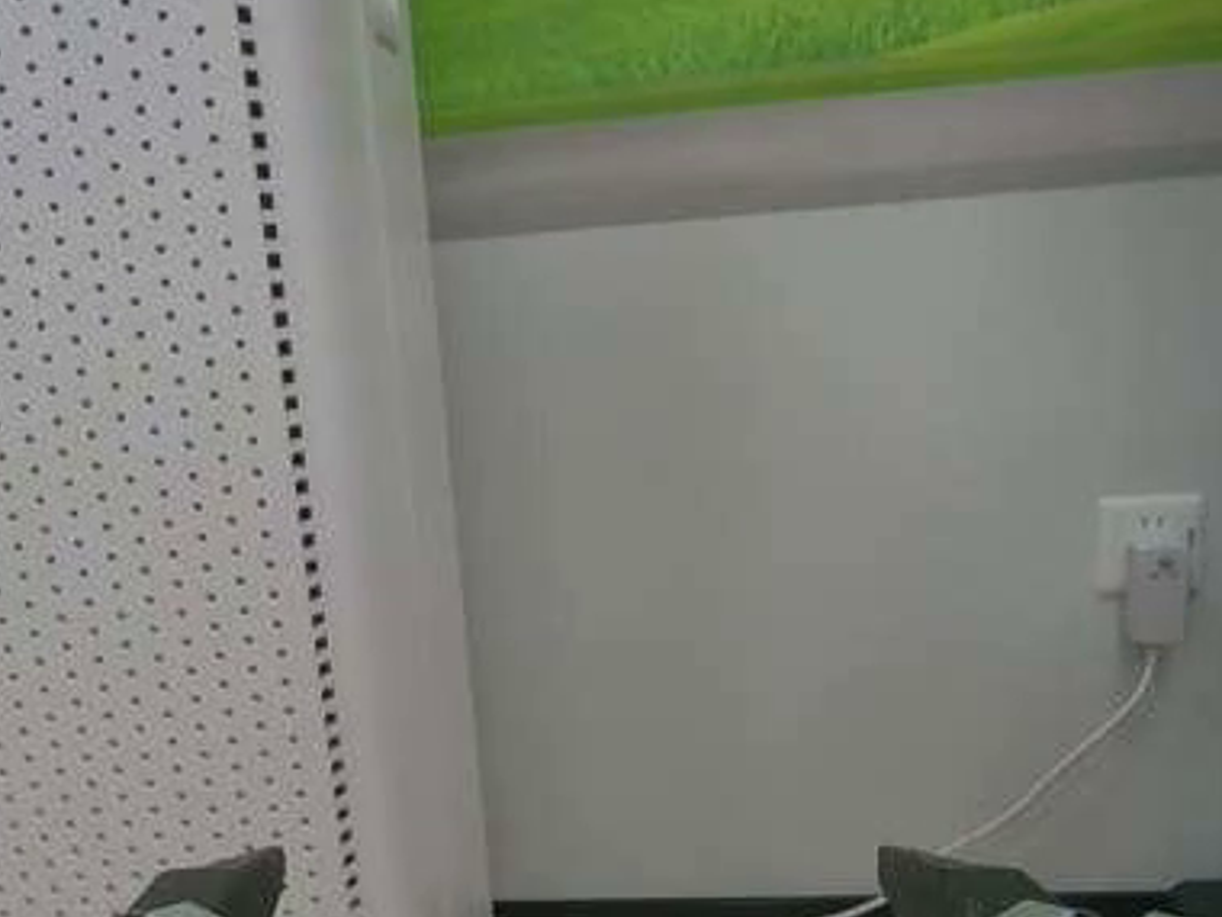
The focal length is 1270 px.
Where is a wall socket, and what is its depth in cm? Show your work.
Position in the image: (1139, 516)
Endpoints: (1098, 543), (1201, 543)
Apparent span = 1201 − 1098 = 103 px
True span ≈ 8.2 cm
Distance = focal length × true span / apparent span = 1270 × 8.2 / 103 = 101.1 cm
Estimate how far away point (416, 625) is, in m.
0.76
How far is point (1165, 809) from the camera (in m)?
1.14
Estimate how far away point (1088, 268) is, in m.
1.02
